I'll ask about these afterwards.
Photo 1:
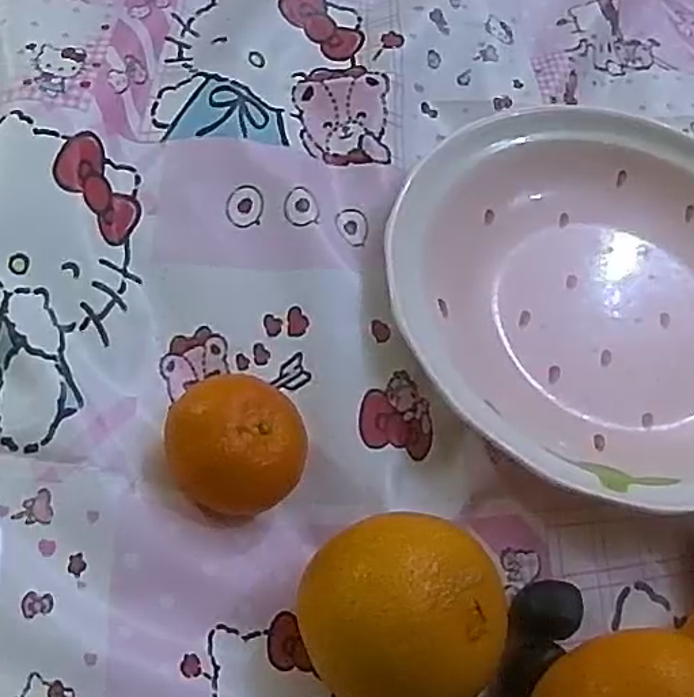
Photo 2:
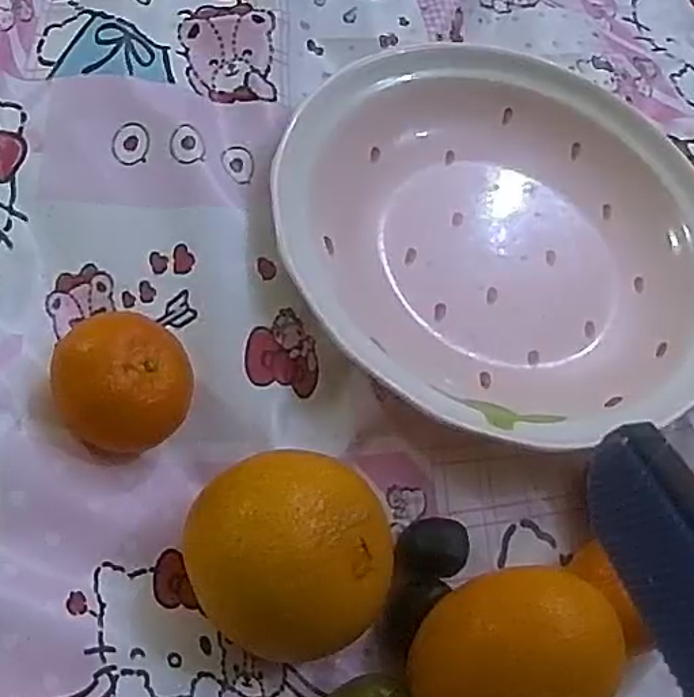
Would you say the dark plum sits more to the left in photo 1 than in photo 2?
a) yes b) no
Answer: b) no
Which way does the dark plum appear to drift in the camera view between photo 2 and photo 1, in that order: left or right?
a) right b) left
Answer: a) right
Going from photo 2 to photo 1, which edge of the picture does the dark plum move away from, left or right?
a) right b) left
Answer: b) left
